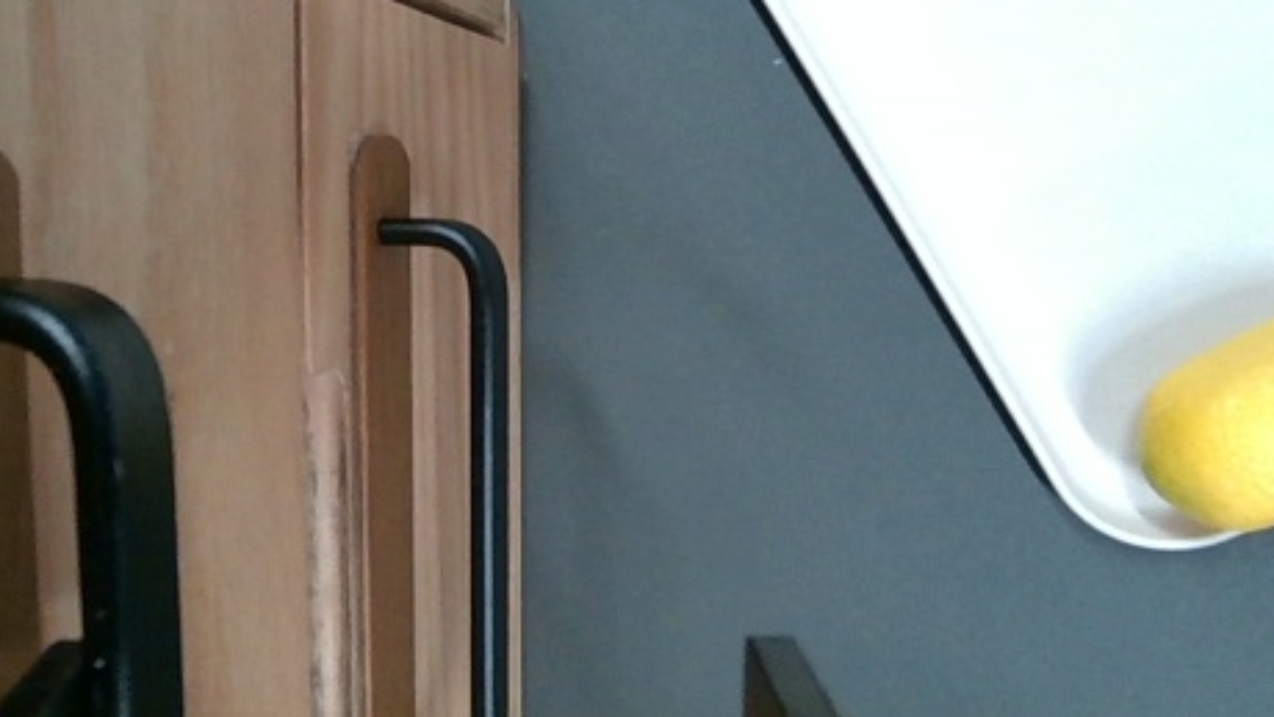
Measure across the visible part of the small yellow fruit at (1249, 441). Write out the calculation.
True size ≈ 5.6 cm
Opposite edges: (1249, 330), (1249, 527)
Size in the image = 527 − 330 = 197 px
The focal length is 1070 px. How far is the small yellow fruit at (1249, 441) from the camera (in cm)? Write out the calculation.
Depth = focal length × true size ÷ size in the image = 1070 × 5.6 ÷ 197 = 30.4 cm
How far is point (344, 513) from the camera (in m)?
0.273
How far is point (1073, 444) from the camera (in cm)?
34.7
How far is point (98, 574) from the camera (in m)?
0.134
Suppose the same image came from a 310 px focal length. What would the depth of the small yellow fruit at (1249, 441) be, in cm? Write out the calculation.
Depth = focal length × true size ÷ size in the image = 310 × 5.6 ÷ 197 = 8.8 cm
